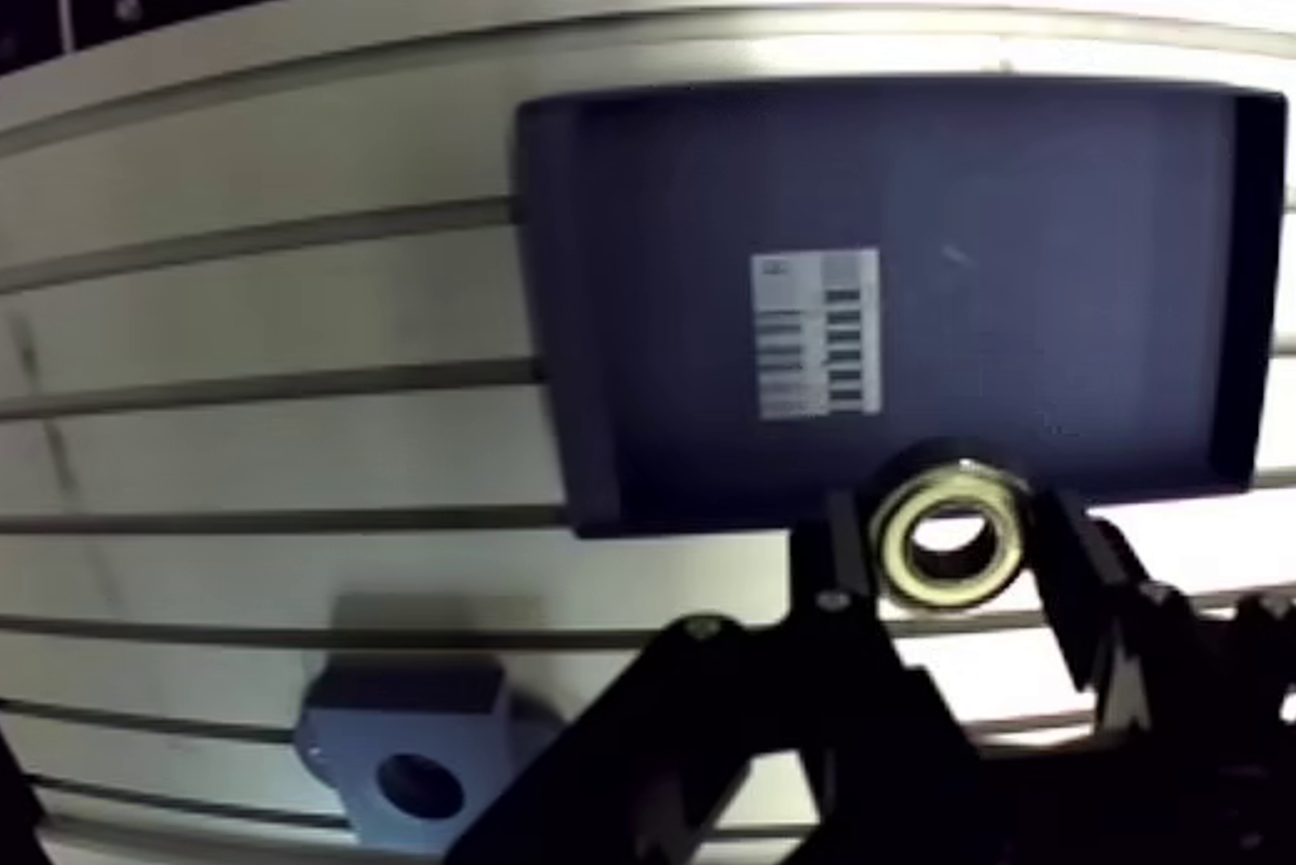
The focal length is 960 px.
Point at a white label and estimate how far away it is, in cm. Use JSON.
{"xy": [813, 332], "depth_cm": 27.6}
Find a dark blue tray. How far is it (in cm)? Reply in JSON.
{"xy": [659, 258], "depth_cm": 26.6}
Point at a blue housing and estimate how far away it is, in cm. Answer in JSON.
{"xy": [407, 754], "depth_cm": 32.0}
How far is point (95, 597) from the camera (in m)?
0.313
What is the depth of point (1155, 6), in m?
0.246
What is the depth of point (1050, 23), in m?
0.251
